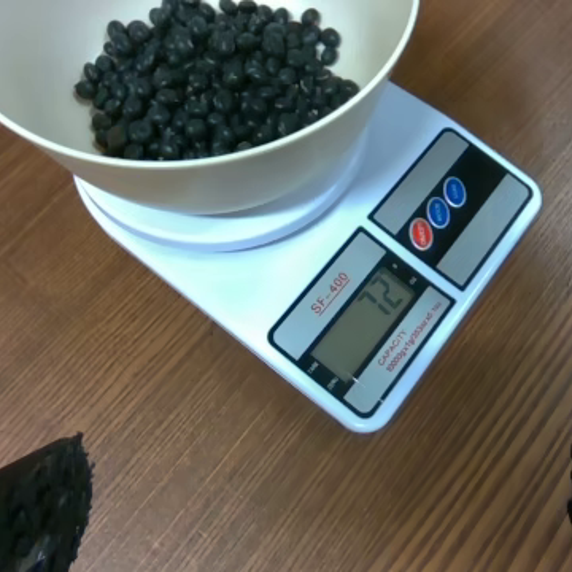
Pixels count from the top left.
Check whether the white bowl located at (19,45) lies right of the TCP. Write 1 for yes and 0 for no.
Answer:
0
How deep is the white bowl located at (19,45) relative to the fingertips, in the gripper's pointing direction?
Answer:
15.8cm.
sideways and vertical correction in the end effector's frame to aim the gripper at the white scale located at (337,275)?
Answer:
0.1cm left, then 2.4cm down.
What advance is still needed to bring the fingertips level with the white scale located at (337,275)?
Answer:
13.8cm.
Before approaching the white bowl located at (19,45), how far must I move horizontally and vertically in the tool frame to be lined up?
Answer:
13.0cm left, then 6.9cm up.
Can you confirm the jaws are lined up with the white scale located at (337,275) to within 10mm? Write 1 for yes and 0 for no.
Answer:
0
